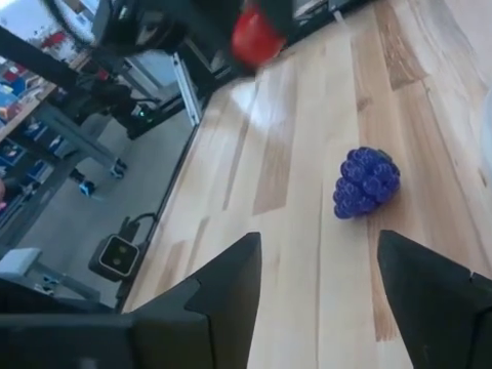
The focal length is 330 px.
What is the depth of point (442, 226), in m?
0.24
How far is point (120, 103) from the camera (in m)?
0.79
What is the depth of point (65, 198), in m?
3.82
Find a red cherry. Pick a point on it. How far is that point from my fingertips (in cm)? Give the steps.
Where the fingertips would meet: at (321, 243), depth ≈ 10.9 cm
Red cherry: at (257, 41), depth ≈ 15.2 cm
Forward = object depth − fingertip depth = 15.2 − 10.9 = 4.3 cm
Right of the fingertips ≈ -2.5 cm
Down from the fingertips ≈ -8.5 cm
Distance = √(forward² + right² + down²) = √(4.3² + (-2.5)² + (-8.5)²) = 9.8 cm
